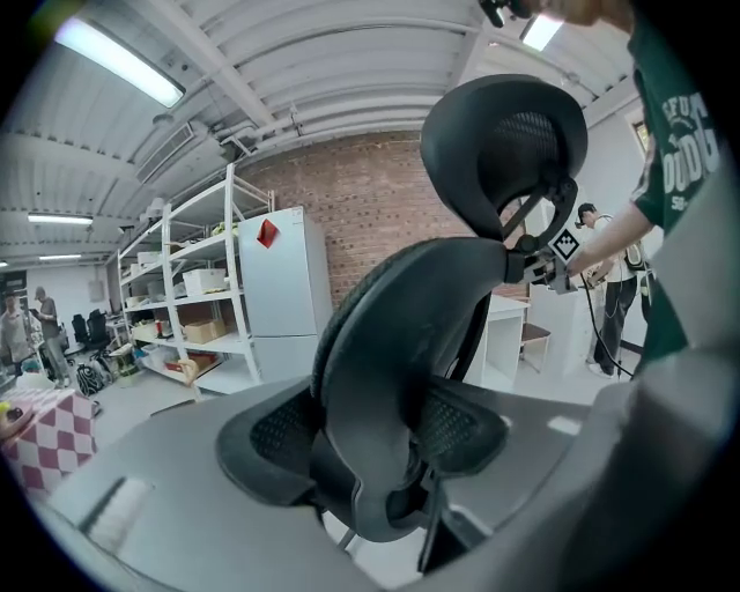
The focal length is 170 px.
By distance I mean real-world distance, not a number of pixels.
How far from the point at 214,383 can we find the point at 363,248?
2036 millimetres

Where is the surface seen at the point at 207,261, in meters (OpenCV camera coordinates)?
(-1.985, -0.388, 1.717)

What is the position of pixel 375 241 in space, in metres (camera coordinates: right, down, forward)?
(0.080, -0.497, 1.629)

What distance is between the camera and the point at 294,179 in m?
1.605

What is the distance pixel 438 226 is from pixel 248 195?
1.801 meters

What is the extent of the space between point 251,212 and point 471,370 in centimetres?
263.8

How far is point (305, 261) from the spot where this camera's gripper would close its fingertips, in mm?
1078

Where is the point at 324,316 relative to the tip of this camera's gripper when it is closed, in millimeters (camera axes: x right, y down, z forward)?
(-351, 135, 1271)

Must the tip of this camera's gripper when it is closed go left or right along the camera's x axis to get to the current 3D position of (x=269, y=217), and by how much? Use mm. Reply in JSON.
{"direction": "left", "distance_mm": 659}

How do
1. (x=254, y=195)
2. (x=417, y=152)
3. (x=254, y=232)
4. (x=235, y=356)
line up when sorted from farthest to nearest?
(x=235, y=356), (x=417, y=152), (x=254, y=195), (x=254, y=232)

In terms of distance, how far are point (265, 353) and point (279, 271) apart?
0.639 metres

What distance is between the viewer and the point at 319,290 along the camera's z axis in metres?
1.322

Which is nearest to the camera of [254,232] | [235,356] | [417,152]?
[254,232]

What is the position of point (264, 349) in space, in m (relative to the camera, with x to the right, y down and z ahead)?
(-0.774, 0.430, 1.175)

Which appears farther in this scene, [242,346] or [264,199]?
[264,199]

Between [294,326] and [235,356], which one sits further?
[235,356]

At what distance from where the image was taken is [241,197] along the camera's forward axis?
49.40 inches

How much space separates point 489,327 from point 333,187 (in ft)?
6.818

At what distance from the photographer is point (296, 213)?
1033 millimetres

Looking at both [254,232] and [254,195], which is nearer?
[254,232]

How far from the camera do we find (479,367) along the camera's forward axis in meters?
1.171

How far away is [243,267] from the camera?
109.2cm

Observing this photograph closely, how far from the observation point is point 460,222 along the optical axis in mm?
1544

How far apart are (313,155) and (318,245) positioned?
3.709ft

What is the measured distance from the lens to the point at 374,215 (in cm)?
159.9

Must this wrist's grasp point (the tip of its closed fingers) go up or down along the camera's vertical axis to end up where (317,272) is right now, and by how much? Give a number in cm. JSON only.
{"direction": "up", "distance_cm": 21.0}

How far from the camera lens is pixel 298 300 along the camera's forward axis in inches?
43.82
